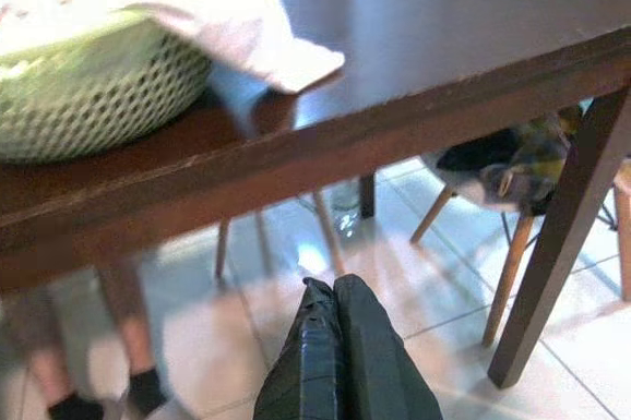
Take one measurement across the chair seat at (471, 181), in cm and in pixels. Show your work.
Actual size ~ 4.8 cm
Endpoints: (460, 196), (479, 173)
Size in the image = sqrt((479 - 460)**2 + (196 - 173)**2) = 30 px
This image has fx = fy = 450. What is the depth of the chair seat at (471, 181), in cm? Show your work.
Distance = focal length * actual size / size in the image = 450 * 4.8 / 30 = 72.0 cm
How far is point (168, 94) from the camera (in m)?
0.34
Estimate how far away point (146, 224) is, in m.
0.35
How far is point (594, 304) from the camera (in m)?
1.02
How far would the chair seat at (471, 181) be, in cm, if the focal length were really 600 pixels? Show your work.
Distance = focal length * actual size / size in the image = 600 * 4.8 / 30 = 96.0 cm
